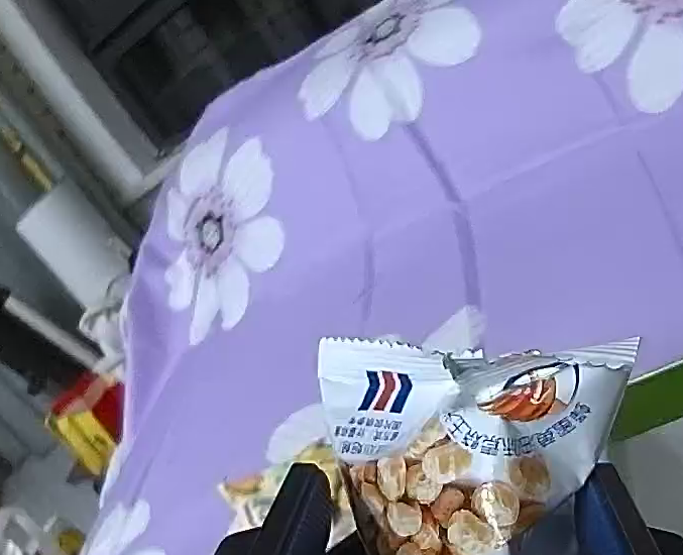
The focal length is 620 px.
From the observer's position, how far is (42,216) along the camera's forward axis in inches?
46.23

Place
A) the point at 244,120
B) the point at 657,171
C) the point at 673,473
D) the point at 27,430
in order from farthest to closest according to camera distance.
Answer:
the point at 27,430 → the point at 244,120 → the point at 657,171 → the point at 673,473

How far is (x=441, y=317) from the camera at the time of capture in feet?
1.588

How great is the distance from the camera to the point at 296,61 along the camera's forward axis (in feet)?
2.496

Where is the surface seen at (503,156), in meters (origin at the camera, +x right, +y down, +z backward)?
(0.149, -0.114, -0.560)

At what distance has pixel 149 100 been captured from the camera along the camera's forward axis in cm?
145.5

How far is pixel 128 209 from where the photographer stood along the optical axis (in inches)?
58.32

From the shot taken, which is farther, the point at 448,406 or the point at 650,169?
the point at 650,169

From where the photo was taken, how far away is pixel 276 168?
703mm

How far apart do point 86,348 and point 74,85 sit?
0.635 m

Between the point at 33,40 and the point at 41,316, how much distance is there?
2.141 ft

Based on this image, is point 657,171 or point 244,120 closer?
point 657,171

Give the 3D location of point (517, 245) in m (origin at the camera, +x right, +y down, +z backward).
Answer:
(0.140, -0.026, -0.487)

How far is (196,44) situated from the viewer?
4.429ft

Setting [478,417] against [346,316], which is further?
[346,316]

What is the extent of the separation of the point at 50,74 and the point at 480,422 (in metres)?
1.509

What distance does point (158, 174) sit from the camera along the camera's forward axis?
143.2 cm

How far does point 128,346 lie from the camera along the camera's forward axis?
77.3cm

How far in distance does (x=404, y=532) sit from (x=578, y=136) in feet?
1.621

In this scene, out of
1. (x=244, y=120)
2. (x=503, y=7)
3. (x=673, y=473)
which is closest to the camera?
(x=673, y=473)

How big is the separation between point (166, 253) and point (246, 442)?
39.0cm

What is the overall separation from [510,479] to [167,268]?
0.775 metres

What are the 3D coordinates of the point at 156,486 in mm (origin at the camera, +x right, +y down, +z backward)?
(-180, 192, -549)
